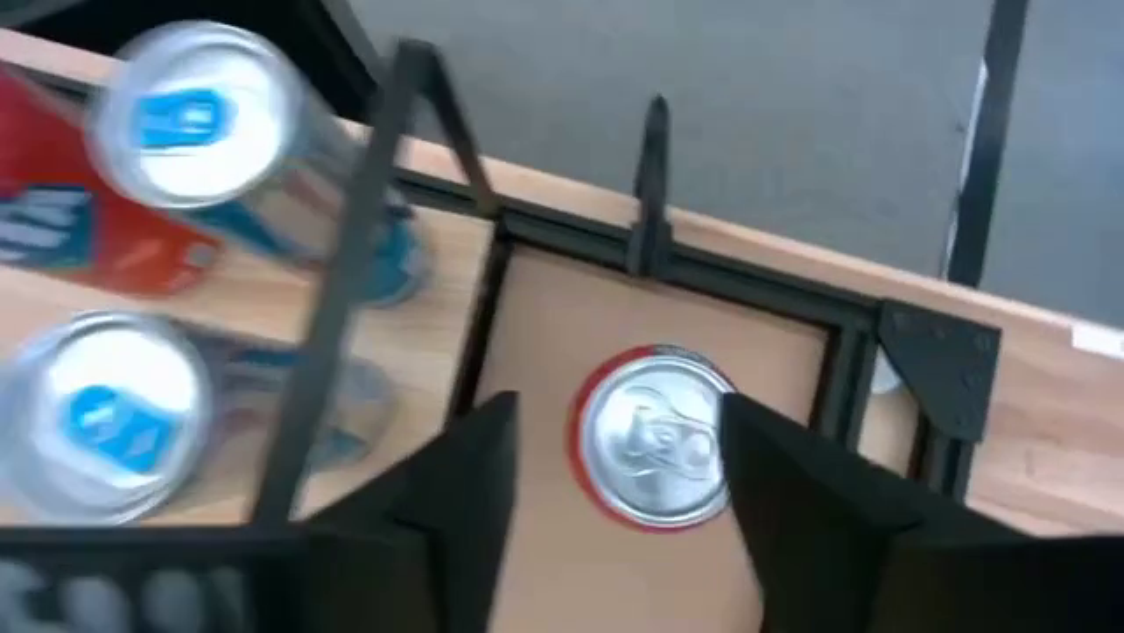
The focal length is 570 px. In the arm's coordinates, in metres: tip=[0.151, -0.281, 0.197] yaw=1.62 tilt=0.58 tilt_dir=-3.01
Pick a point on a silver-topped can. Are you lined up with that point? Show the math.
Silver-topped can: pixel (108, 392)
Going straight down, the gripper lands at: (611, 436)
Error right in the image ≈ -0.132 m
Error up in the image ≈ 0.007 m
Image right, in the arm's axes = (cos(yaw), sin(yaw)) = (cos(1.62), sin(1.62)) = (-0.049, 0.999)
Image up, in the arm's axes = (-sin(yaw), cos(yaw)) = (-0.999, -0.049)
Move = error right · image right + error up · image up = -0.132 · (-0.049, 0.999) + 0.007 · (-0.999, -0.049) = (-0.001, -0.132) m
New position = tip + move = (0.151, -0.281) + (-0.001, -0.132) = (0.150, -0.413) m
Length of the move = √((-0.001)² + (-0.132)²) = 0.132 m
Lined up (within 0.02 m)? 0.132 ≥ 0.02, so no
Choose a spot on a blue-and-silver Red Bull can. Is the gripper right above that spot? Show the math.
Blue-and-silver Red Bull can: pixel (220, 143)
Going straight down, the gripper lands at: (611, 436)
Error right in the image ≈ -0.104 m
Error up in the image ≈ 0.070 m
Image right, in the arm's axes = (cos(yaw), sin(yaw)) = (cos(1.62), sin(1.62)) = (-0.049, 0.999)
Image up, in the arm's axes = (-sin(yaw), cos(yaw)) = (-0.999, -0.049)
Move = error right · image right + error up · image up = -0.104 · (-0.049, 0.999) + 0.070 · (-0.999, -0.049) = (-0.065, -0.107) m
New position = tip + move = (0.151, -0.281) + (-0.065, -0.107) = (0.086, -0.388) m
Length of the move = √((-0.065)² + (-0.107)²) = 0.125 m
Lined up (within 0.02 m)? 0.125 ≥ 0.02, so no
